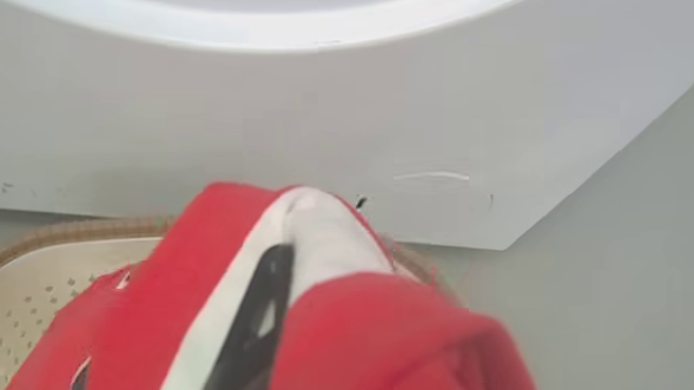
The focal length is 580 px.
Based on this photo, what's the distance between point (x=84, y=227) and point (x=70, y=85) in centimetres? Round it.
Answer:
roughly 8 cm
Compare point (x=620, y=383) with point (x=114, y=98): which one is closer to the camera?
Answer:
point (x=114, y=98)
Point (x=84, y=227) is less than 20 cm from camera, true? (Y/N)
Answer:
N
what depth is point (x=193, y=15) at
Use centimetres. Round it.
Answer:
roughly 32 cm
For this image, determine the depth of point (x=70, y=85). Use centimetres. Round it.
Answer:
roughly 34 cm
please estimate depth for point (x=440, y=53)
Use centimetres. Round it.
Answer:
roughly 33 cm
